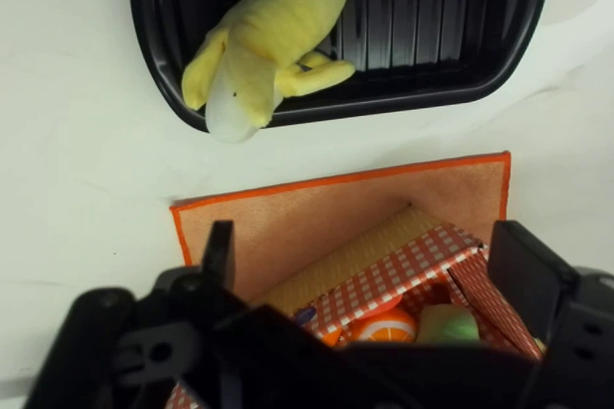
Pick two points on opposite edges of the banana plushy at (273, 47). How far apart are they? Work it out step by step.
True size ≈ 11.6 cm
Edges: (184, 101), (345, 4)
Apparent size = √((345 − 184)² + (101 − 4)²) = 188 px
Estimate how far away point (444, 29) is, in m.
0.327
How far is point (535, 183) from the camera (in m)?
0.400
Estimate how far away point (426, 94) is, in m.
0.327
